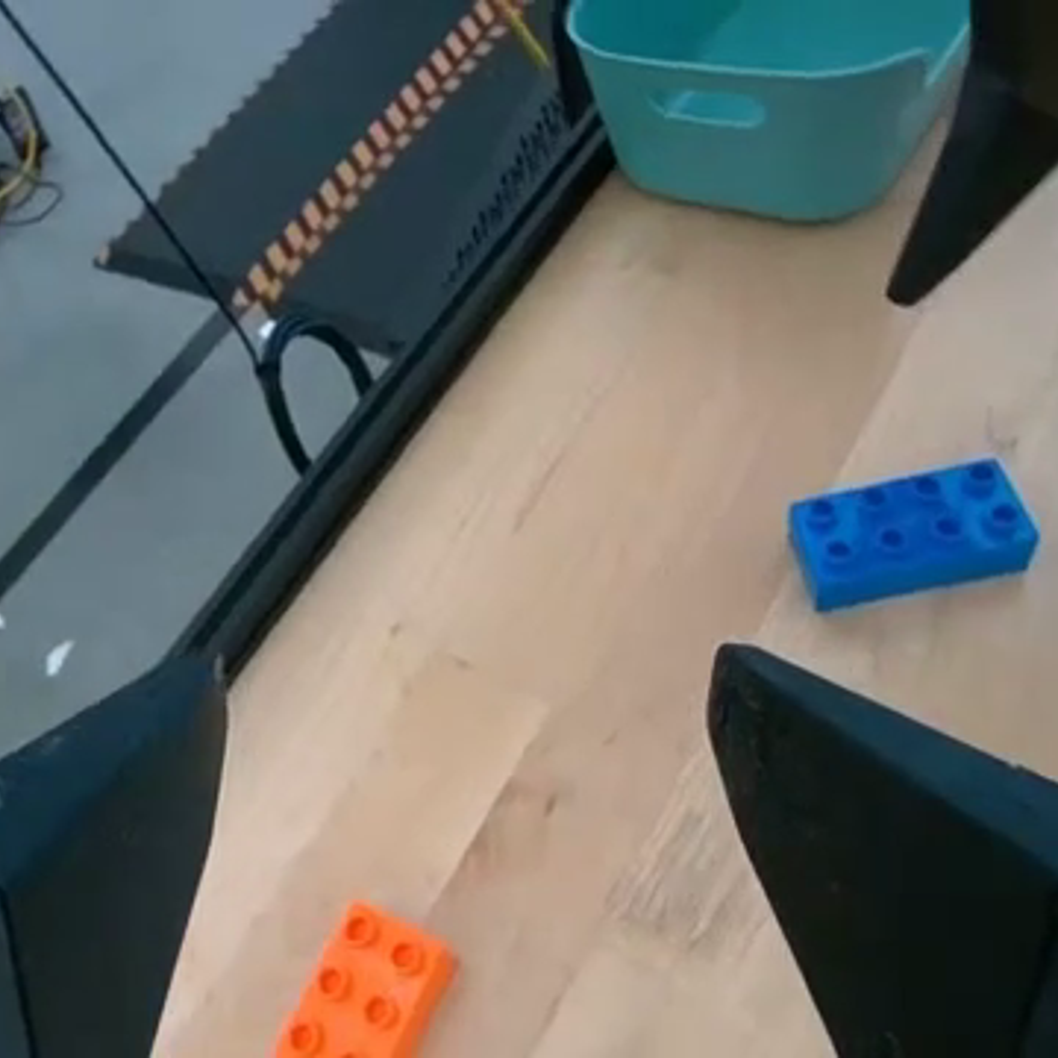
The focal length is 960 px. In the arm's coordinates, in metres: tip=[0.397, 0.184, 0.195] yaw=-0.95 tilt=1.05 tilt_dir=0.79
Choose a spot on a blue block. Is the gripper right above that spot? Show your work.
Blue block: pixel (927, 530)
Spot straight below the gripper: (640, 1039)
Gap right in the image ~ 0.110 m
Gap up in the image ~ 0.128 m
Image right, in the arm's axes = (cos(yaw), sin(yaw)) = (cos(-0.95), sin(-0.95)) = (0.582, -0.813)
Image up, in the arm's axes = (-sin(yaw), cos(yaw)) = (0.813, 0.582)
Move = gap right * image right + gap up * image up = 0.110 * (0.582, -0.813) + 0.128 * (0.813, 0.582) = (0.168, -0.015) m
New position = tip + move = (0.397, 0.184) + (0.168, -0.015) = (0.565, 0.169) m
Distance to move = sqrt(0.168**2 + (-0.015)**2) = 0.169 m
Lined up (within 0.02 m)? 0.169 >= 0.02, so no
